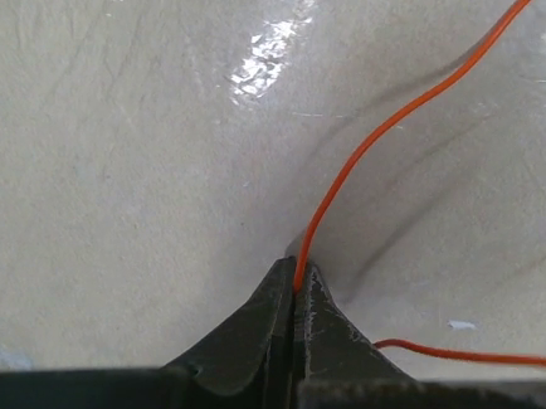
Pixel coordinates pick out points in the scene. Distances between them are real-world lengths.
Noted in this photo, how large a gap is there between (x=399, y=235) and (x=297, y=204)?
0.030 m

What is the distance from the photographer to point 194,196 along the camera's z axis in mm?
150

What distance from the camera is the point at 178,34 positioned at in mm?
129

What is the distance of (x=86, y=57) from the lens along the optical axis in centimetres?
13.9

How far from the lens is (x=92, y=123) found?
14.8cm

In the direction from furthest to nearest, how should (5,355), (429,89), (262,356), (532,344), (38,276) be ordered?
(5,355)
(38,276)
(532,344)
(429,89)
(262,356)

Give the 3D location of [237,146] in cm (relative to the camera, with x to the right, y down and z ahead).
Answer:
(-1.0, -1.6, 13.9)

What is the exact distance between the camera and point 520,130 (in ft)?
0.379

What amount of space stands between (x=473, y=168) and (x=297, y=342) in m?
0.068

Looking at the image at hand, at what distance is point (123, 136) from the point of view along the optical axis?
14.7 cm

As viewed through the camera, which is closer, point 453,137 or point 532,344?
point 453,137

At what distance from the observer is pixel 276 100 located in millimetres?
130

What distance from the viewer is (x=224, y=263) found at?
15.8 cm

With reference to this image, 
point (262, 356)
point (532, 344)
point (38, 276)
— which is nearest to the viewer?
point (262, 356)

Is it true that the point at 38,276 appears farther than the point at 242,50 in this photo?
Yes

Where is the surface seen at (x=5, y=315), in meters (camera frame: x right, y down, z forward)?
(-0.100, 0.042, 0.196)

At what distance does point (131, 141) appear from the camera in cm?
14.7

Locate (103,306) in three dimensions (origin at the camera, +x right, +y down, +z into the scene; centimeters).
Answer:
(-5.9, 3.6, 18.1)

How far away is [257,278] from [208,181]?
35mm

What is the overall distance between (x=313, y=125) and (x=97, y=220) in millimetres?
79

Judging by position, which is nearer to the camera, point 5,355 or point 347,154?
point 347,154

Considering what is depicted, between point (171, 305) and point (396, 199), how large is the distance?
8.6 cm

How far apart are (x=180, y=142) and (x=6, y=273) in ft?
0.299
